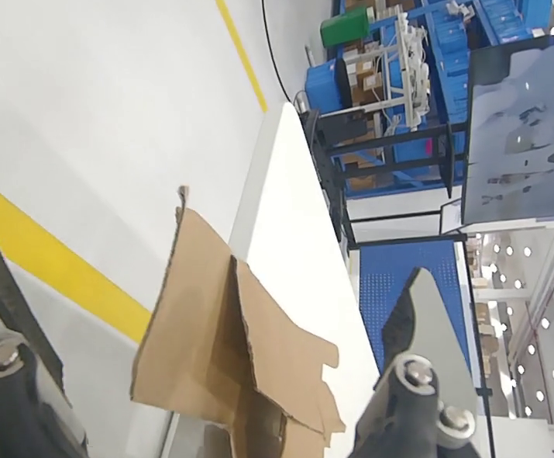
How far does the camera sit from point (497,5)? Reply in plain English.
I'd say 3.68 m.

For this image, is point (171,28) less than 0.7 m away from the camera?
No.

please estimate depth for point (523,124)
Reply in plain English.
Roughly 2.27 m.

